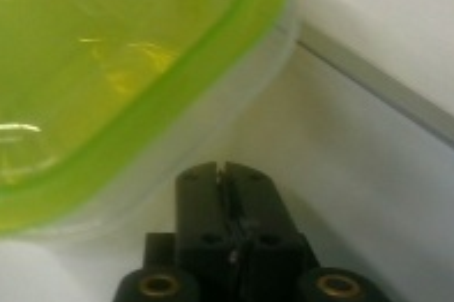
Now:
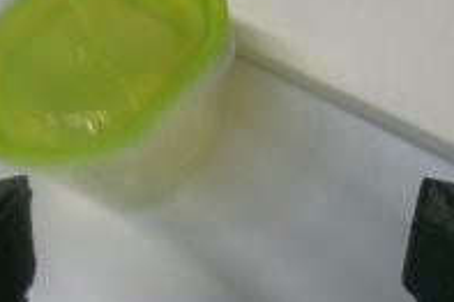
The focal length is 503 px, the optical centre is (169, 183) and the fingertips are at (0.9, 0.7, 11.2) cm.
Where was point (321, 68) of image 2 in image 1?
[408, 62]
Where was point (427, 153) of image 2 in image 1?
out of view
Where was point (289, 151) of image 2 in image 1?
[338, 189]
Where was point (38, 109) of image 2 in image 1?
out of view
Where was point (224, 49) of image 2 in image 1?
[279, 30]
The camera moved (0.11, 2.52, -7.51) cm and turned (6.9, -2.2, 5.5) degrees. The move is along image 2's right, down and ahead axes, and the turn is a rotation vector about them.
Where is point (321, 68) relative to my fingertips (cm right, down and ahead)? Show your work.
Match in image 1: (408, 62)
Lens distortion: small
With the camera's turn undone = (408, 62) rotated by (-6.9, 2.2, -5.5) degrees = (416, 100)
Shift in x = 416 - 321 = 95 px
Pixels from centre = 416 - 169 = 247 px
Depth = (focal length * move right - pixels from centre * move ahead) / shift = (503 * 0.11 - 247 * (-7.51)) / 95 = (55.33 - (-1854.97)) / 95 = 1910.3 / 95 = 20.1 cm
Right of the camera = (x - centre x) * depth / focal length = (321 - 169) * 20.1 / 503 = 6.1 cm
Down from the camera = (y - centre y) * depth / focal length = (68 - 183) * 20.1 / 503 = -4.6 cm
Offset = (right, down, depth) - fingertips = (6.1, -4.6, 20.1) - (0.9, 0.7, 11.2) = (5.2, -5.3, 8.9) cm
Would closing now pinch that exact spot? no
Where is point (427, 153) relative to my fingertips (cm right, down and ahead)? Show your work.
Match in image 1: out of view, so can't triangulate
Depth by eye ~ 18.2 cm
Right of the camera = (x - centre x) * depth / focal length = (427 - 169) * 18.2 / 503 = 9.3 cm
Down from the camera = (y - centre y) * depth / focal length = (153 - 183) * 18.2 / 503 = -1.1 cm
Offset = (right, down, depth) - fingertips = (9.3, -1.1, 18.2) - (0.9, 0.7, 11.2) = (8.4, -1.8, 7.0) cm
Would closing now pinch that exact spot? no
